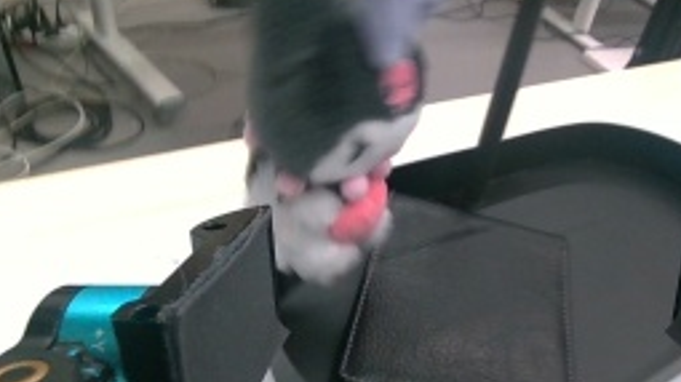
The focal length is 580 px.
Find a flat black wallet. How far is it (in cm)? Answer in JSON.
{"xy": [468, 319], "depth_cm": 25.0}
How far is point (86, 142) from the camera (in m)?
1.290
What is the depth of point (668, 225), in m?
0.357
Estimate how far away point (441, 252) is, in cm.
27.3
